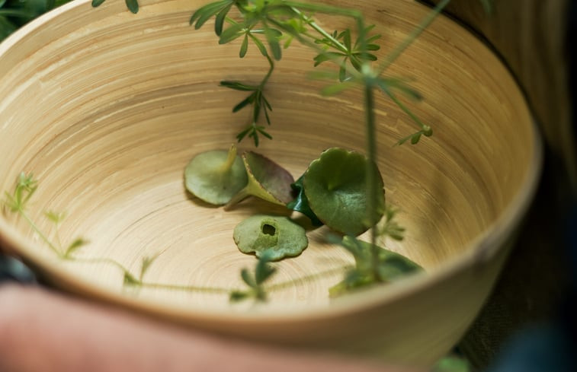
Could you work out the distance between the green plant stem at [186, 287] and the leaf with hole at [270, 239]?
around 3.1 inches

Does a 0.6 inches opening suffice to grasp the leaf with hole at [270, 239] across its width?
no

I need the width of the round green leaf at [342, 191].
around 1.7 inches

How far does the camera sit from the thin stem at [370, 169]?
around 16.4 inches

